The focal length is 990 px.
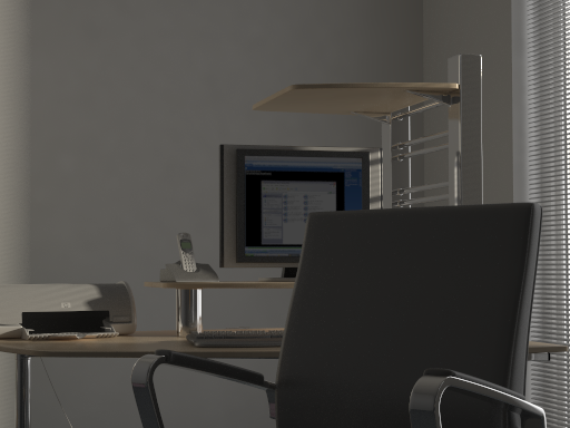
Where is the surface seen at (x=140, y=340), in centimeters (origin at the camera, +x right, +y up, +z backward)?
(-40, -35, -271)

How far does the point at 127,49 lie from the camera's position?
14.9 feet

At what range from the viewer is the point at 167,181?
456 cm

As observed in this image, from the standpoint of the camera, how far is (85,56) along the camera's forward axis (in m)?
4.47

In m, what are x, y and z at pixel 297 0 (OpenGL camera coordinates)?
(0.06, 1.03, -4.83)

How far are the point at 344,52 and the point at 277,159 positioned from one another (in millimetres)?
1989

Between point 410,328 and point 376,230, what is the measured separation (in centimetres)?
22

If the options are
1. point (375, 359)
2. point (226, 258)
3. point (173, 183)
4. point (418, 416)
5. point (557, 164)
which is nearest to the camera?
point (418, 416)

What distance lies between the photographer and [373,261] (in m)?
1.91

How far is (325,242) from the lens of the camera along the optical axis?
1.99 metres

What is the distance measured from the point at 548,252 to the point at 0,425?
8.14ft

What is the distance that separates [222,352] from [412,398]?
1051 millimetres

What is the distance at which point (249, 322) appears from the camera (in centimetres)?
466

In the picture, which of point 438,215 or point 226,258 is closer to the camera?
point 438,215

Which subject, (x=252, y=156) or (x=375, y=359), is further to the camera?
(x=252, y=156)

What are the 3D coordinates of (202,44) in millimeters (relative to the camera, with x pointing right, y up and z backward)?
(-391, 798, -4654)

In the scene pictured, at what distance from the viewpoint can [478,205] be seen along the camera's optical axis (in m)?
1.82

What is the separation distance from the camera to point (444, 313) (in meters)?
1.77

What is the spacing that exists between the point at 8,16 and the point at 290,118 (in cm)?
139

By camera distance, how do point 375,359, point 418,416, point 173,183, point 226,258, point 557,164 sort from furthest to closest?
point 173,183 → point 557,164 → point 226,258 → point 375,359 → point 418,416

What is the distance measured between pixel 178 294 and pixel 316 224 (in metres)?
0.95

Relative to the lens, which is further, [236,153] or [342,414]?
[236,153]

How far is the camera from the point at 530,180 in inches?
167
